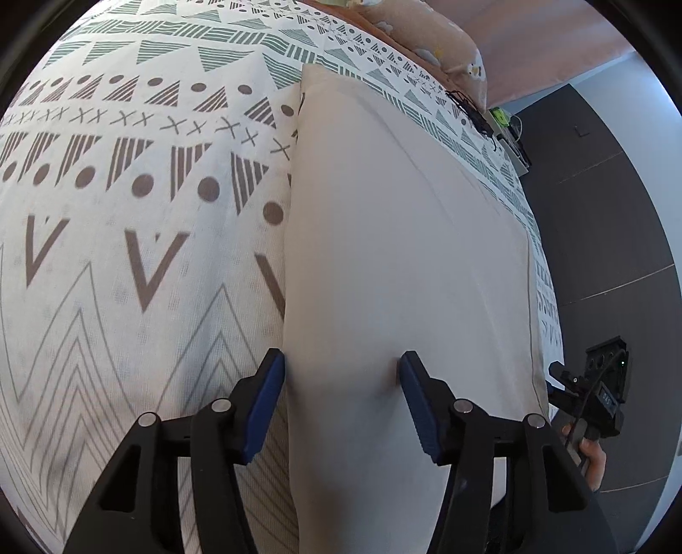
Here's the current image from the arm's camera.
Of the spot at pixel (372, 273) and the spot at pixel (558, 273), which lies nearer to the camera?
spot at pixel (372, 273)
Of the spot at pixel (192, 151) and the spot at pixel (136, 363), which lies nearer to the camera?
spot at pixel (136, 363)
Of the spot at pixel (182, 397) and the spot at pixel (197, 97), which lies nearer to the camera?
spot at pixel (182, 397)
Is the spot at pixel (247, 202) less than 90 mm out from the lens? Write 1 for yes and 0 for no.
0
